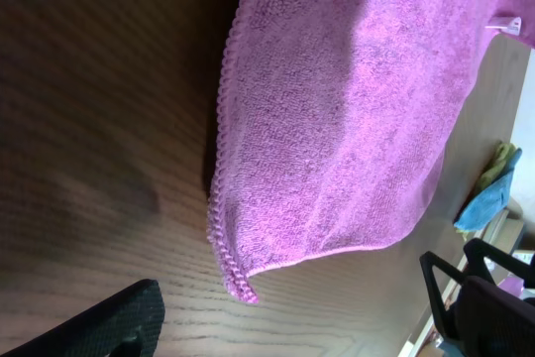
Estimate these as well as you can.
Operator: Which direction, left or right, aligns the end effector with the purple cloth located at 351,70?
Robot: From what I can see, right.
Operator: By how much should the gripper move forward to bring its tips level with the purple cloth located at 351,70?
Robot: Still 3.8 in.
Operator: Please tell me if, in the camera image, the end effector must shift up or down to be aimed at the purple cloth located at 351,70.
Robot: Camera frame says up.
